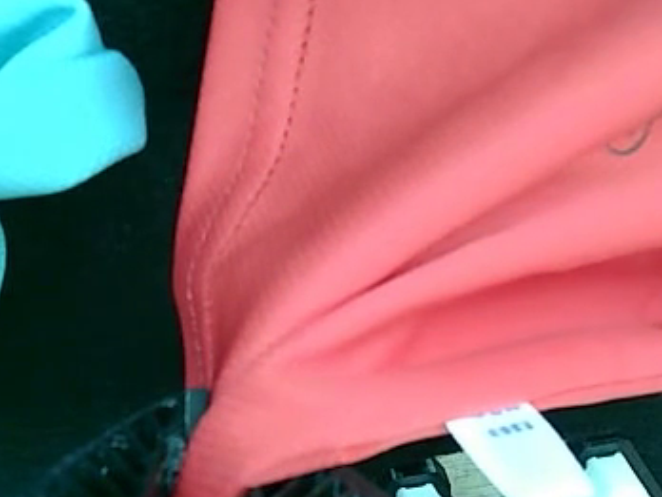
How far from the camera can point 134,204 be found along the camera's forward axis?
0.191 metres

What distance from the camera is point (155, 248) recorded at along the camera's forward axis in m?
0.196

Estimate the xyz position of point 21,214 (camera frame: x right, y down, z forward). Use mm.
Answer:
(-69, -8, 191)

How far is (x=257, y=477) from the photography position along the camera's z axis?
0.112m

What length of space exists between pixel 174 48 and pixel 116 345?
0.239 ft

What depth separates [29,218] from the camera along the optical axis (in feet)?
0.629

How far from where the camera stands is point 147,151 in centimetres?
18.7

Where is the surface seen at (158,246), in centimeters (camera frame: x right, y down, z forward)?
(-3.9, 0.0, 19.6)

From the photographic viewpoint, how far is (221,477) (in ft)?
0.371

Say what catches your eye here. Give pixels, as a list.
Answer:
- red shirt (495,115)

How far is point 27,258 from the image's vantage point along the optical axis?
19.5cm

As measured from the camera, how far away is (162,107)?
0.599ft
